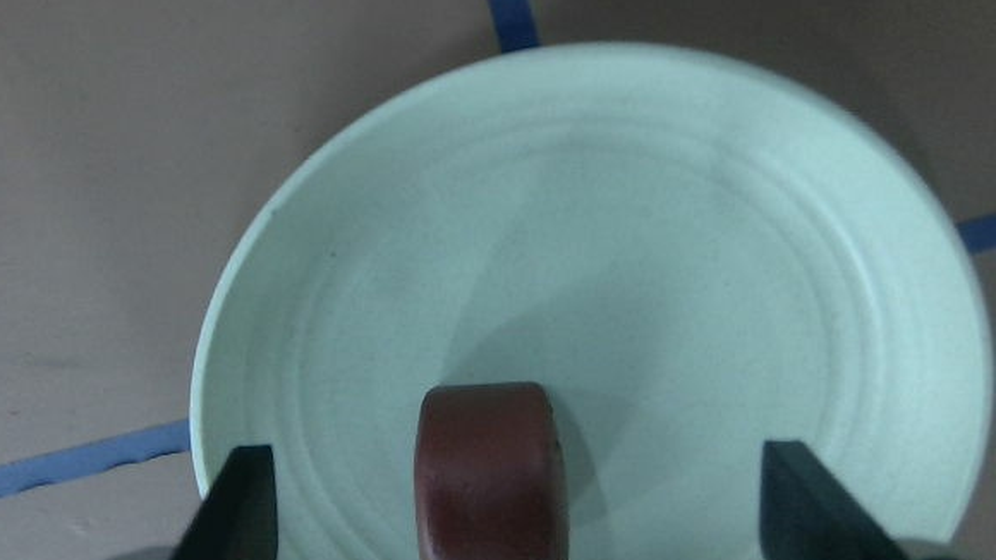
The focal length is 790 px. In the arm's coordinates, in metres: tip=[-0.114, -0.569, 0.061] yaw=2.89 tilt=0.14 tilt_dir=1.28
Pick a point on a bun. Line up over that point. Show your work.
Bun: at (486, 483)
Where the gripper would land: (498, 336)
Offset right in the image ≈ -0.005 m
Offset up in the image ≈ -0.022 m
Image right, in the arm's axes = (cos(yaw), sin(yaw)) = (cos(2.89), sin(2.89)) = (-0.969, 0.249)
Image up, in the arm's axes = (-sin(yaw), cos(yaw)) = (-0.249, -0.969)
Move = offset right * image right + offset up * image up = -0.005 * (-0.969, 0.249) + (-0.022) * (-0.249, -0.969) = (0.010, 0.020) m
Goal = tip + move = (-0.114, -0.569) + (0.010, 0.020) = (-0.104, -0.549) m
Length of the move = sqrt(0.010^2 + 0.020^2) = 0.022 m
Already lined up (within 0.02 m)? 0.022 >= 0.02, so no
